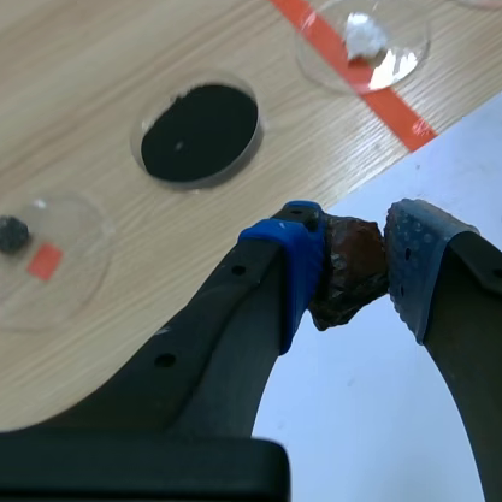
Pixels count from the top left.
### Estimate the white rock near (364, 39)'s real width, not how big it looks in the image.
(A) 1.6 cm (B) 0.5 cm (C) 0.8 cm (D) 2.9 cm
(D)

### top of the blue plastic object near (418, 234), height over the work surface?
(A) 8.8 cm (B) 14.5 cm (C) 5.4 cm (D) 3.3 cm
(B)

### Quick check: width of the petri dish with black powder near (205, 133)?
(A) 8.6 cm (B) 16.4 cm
(A)

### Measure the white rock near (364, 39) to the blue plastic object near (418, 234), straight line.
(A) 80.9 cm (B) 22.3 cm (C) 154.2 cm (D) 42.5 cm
(B)

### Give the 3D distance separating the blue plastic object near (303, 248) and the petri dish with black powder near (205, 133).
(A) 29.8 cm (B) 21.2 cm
(B)

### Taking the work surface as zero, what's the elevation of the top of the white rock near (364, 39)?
1.6 cm

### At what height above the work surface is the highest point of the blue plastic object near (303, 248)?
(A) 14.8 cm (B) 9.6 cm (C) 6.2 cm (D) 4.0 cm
(A)

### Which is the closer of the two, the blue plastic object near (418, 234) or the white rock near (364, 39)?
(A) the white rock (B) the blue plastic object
(B)

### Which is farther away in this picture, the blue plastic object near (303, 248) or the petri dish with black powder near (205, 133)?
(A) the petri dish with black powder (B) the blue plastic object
(A)

